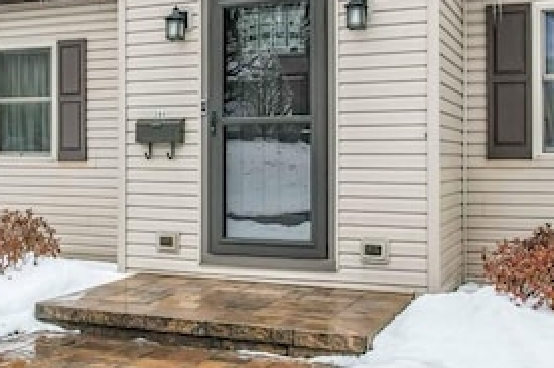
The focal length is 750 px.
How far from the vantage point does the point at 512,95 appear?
6459 mm

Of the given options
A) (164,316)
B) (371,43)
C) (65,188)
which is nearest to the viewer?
(164,316)

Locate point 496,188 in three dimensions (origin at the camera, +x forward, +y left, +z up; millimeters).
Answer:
(6584, -1745, -21)

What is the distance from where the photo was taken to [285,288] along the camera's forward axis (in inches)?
223

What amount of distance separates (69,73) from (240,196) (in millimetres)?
2625

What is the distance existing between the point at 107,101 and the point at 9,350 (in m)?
3.65

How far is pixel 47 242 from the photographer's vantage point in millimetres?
6338

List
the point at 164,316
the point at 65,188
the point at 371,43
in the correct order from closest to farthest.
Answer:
1. the point at 164,316
2. the point at 371,43
3. the point at 65,188

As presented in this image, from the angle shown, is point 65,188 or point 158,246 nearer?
point 158,246

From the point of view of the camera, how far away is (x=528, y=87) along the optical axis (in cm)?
645

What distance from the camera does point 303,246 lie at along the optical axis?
5.92m

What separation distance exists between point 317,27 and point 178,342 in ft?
8.64

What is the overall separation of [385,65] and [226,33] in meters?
1.31

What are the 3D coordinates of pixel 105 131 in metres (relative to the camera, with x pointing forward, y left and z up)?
(7.43, 1.72, 0.53)

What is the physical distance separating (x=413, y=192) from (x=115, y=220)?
10.2ft

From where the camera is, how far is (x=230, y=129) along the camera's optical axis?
6091mm

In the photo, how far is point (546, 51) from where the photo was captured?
650 centimetres

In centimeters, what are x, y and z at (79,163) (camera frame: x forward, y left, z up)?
(750, 201, 20)

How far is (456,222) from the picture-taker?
6266 mm

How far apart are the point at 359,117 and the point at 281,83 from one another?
71 cm

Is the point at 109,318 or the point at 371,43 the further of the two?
the point at 371,43

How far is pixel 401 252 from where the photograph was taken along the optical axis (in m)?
5.64
